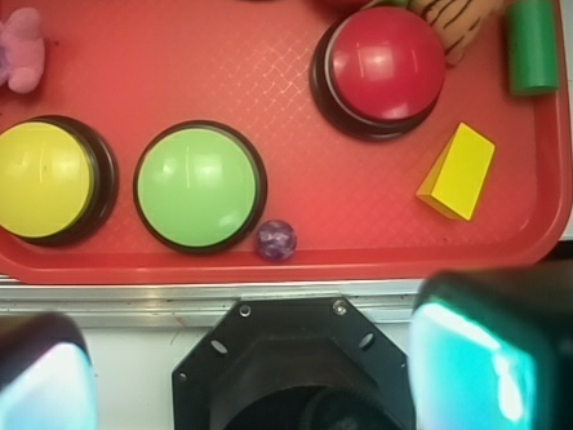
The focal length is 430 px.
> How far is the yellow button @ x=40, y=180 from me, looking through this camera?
0.247 m
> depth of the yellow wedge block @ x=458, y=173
0.281 m
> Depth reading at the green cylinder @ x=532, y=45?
0.276 m
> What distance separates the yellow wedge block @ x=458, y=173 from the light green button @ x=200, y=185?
0.166 m
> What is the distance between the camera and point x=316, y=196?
0.291 m
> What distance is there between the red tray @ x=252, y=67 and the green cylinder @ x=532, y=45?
0.187 m
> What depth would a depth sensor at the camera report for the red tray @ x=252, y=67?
0.285 m
